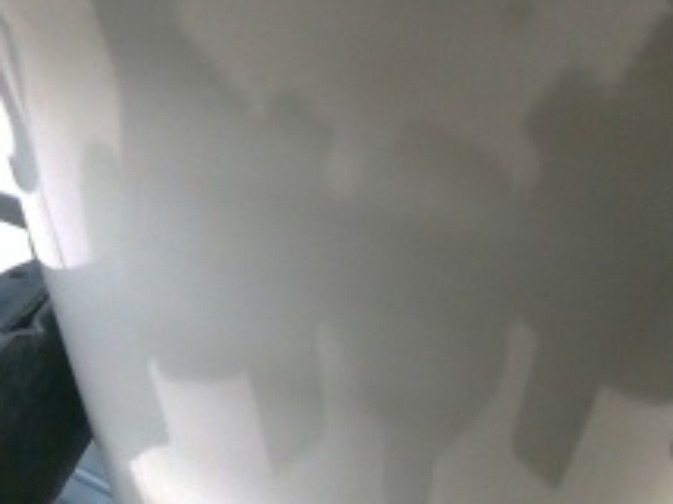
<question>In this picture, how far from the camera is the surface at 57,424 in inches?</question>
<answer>The distance from the camera to the surface at 57,424 comes out to 3.0 inches.</answer>
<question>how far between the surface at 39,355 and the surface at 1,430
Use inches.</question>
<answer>The distance from the surface at 39,355 to the surface at 1,430 is 0.3 inches.</answer>
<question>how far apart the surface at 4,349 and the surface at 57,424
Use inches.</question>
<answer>The vector from the surface at 4,349 to the surface at 57,424 has a length of 0.5 inches.</answer>
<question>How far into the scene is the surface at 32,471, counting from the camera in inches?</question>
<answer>The distance from the camera to the surface at 32,471 is 2.9 inches.</answer>
